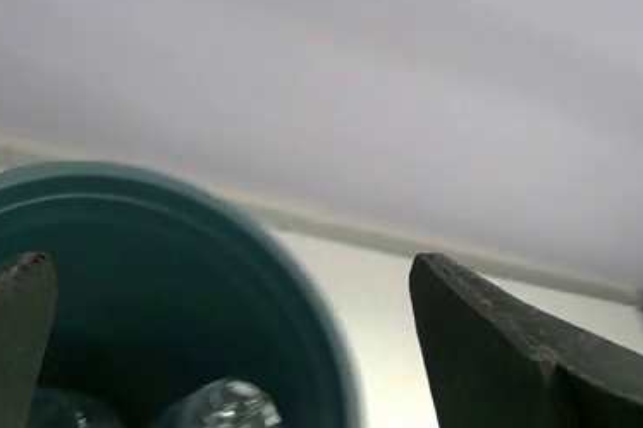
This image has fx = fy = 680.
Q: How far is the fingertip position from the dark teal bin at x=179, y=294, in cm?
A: About 24.9 cm straight-line.
